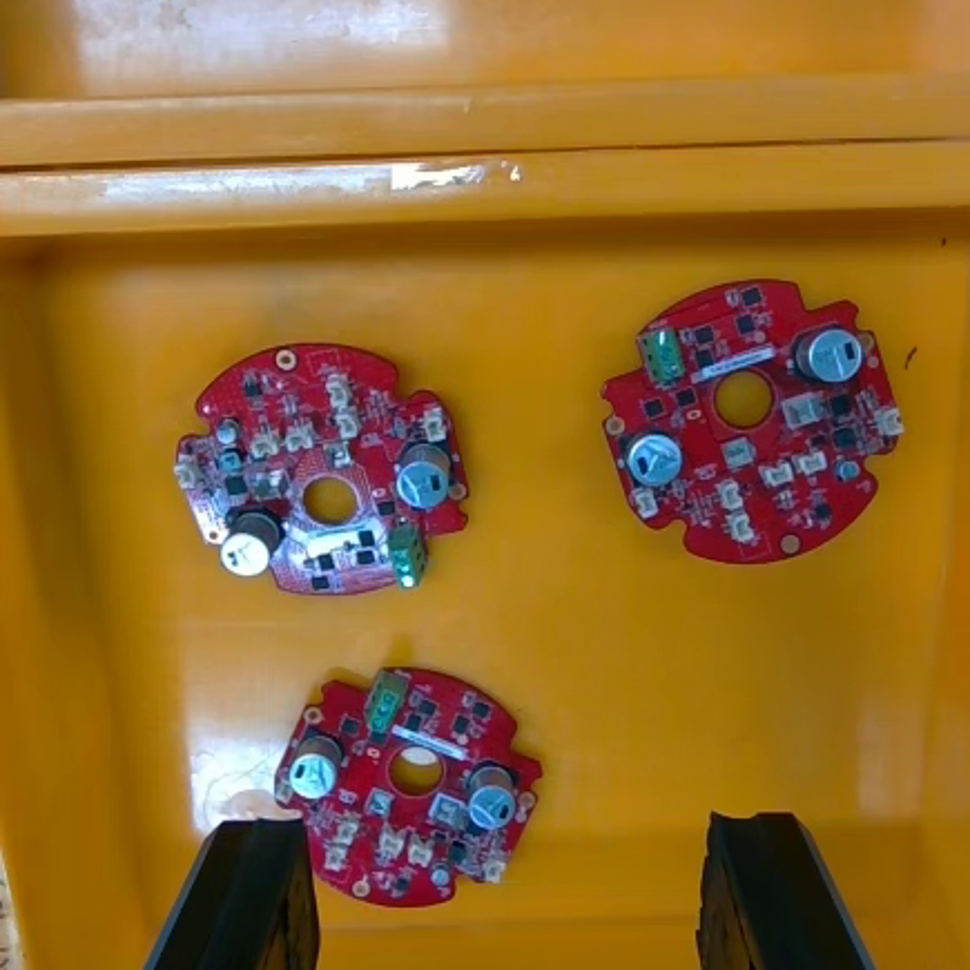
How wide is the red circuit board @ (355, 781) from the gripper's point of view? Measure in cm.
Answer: 9.0 cm.
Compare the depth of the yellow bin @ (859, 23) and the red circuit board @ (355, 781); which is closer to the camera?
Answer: The yellow bin.
